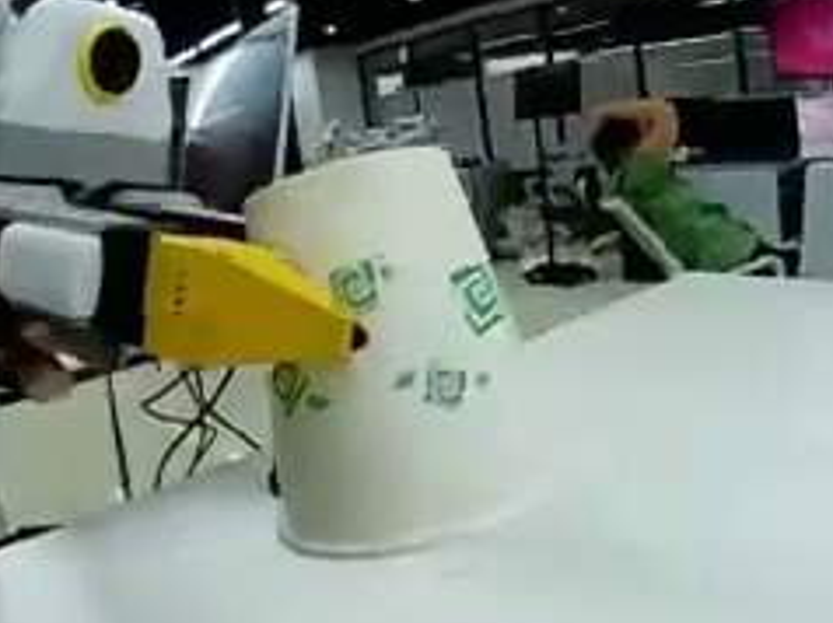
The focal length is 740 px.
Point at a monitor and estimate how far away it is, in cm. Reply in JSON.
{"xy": [824, 33], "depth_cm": 224.2}
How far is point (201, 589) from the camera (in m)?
0.470
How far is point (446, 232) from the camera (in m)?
0.171
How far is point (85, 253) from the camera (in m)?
0.172
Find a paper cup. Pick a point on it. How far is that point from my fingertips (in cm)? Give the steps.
Where the fingertips would meet: pixel (393, 618), depth ~ 12.8 cm
Paper cup: pixel (404, 442), depth ~ 16.1 cm
Forward = object depth - fingertip depth = 16.1 - 12.8 = 3.3 cm
Right of the fingertips ~ 0.5 cm
Down from the fingertips ~ -2.8 cm
Total distance = sqrt(forward**2 + right**2 + down**2) = sqrt(3.3**2 + 0.5**2 + (-2.8)**2) = 4.4 cm
